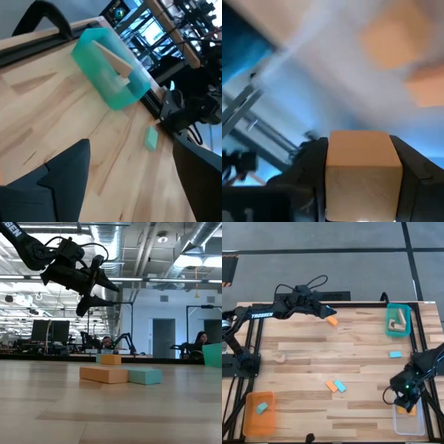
1. How far is the orange block at pixel (362, 174) from where the picture was taken?
Options: 5.3in | 2.8in
2.8in
2. between pixel (412, 205) and pixel (284, 29) which is further from camera
Options: pixel (412, 205) | pixel (284, 29)
pixel (284, 29)
3. Is pixel (359, 42) or pixel (285, 57) the nearer one?
Options: pixel (359, 42) | pixel (285, 57)
pixel (359, 42)
